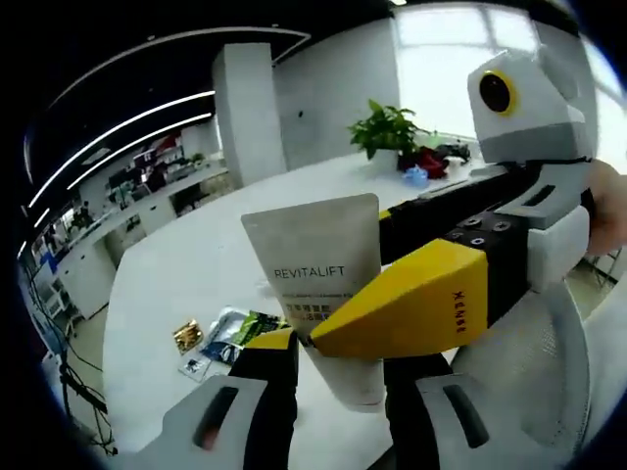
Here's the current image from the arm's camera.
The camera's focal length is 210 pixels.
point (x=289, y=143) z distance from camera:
3.207 m
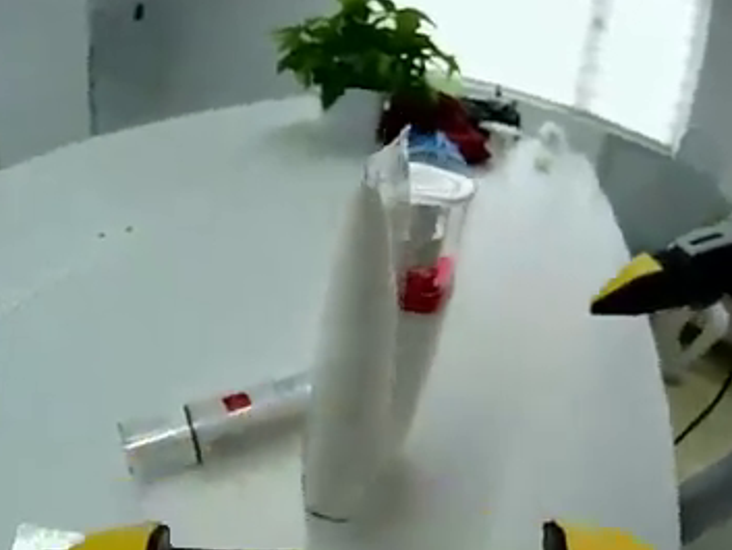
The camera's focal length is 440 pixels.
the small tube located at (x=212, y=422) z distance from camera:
0.214 m
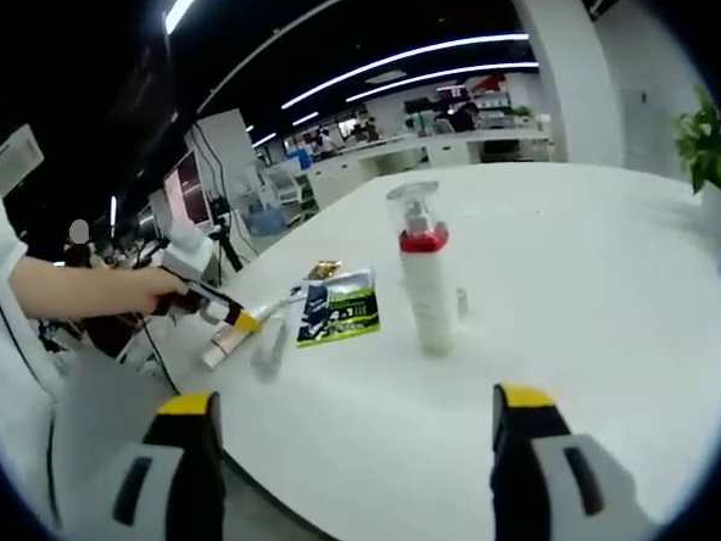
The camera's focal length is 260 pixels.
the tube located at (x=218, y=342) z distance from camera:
0.329 m
